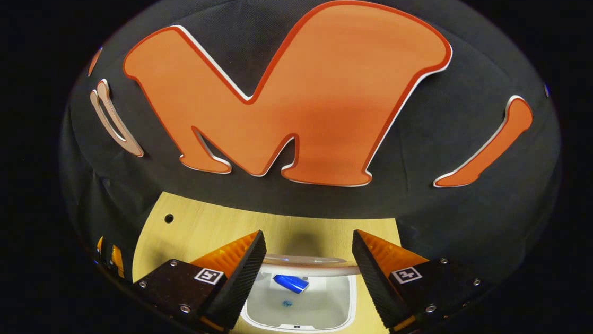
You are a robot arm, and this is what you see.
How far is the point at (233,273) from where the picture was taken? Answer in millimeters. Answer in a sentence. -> The point at (233,273) has a depth from the camera of 78 mm.
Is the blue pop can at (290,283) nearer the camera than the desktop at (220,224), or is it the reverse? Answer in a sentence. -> The nearer to the camera, of the blue pop can at (290,283) and the desktop at (220,224), is the blue pop can.
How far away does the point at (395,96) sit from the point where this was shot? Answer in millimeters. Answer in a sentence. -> The point at (395,96) has a depth from the camera of 124 mm.
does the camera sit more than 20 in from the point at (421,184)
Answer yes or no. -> No
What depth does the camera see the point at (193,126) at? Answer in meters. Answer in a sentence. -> The estimated depth of the point at (193,126) from the camera is 0.19 m.
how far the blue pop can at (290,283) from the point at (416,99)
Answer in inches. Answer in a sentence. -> A string stretched from the blue pop can at (290,283) to the point at (416,99) would measure 21 in.
